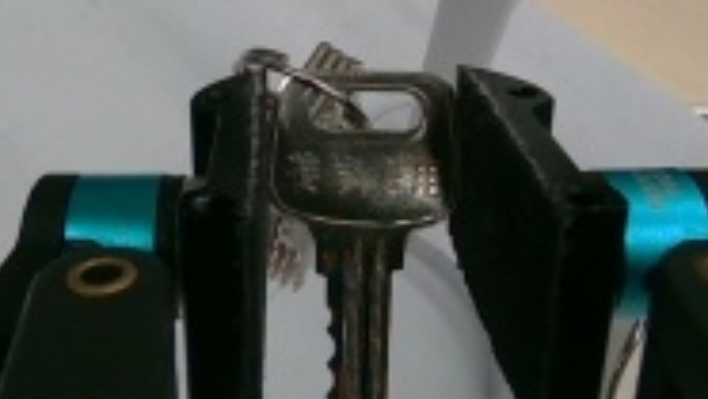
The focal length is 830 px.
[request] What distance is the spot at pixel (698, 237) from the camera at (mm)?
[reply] About 81 millimetres.
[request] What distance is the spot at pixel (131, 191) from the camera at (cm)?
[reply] Roughly 8.2 centimetres from the viewpoint.
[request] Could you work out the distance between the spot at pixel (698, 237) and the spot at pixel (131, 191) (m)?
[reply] Around 0.054 metres.
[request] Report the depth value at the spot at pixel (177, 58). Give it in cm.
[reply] Approximately 35.0 centimetres.
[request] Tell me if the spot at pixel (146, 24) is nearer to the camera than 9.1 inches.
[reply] no
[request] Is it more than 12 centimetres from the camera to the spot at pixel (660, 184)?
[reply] no
